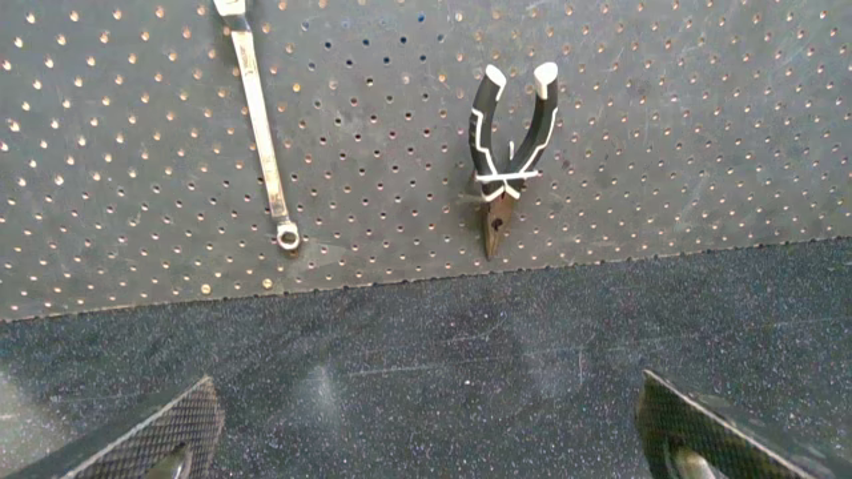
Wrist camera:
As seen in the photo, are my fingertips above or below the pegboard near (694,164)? Below
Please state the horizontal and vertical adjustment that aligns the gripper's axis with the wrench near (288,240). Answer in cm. 12.2 cm left, 8.5 cm down
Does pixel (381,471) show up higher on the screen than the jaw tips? No
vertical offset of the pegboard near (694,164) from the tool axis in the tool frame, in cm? 2.9 cm down
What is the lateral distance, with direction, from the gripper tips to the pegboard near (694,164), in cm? 21.3 cm right
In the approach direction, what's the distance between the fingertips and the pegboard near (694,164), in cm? Roughly 29.3 cm
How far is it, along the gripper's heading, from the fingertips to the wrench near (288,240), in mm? Roughly 241 mm
